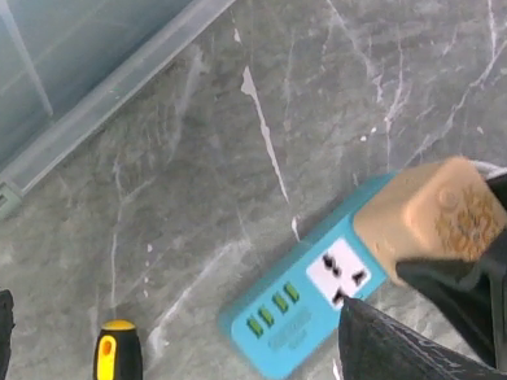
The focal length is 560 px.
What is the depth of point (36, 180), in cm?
26.4
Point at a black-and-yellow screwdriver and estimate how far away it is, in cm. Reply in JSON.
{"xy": [119, 366], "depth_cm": 33.3}
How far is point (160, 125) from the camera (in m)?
0.387
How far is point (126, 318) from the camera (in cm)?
36.5
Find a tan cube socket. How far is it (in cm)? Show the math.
Pixel: (433, 217)
Endpoints: (376, 258), (486, 183)
Apparent size = √((486 - 376)² + (258 - 183)²) = 133 px
Physical size ≈ 7.2 cm
Depth = focal length × physical size / apparent size = 560 × 7.2 / 133 = 30.3 cm
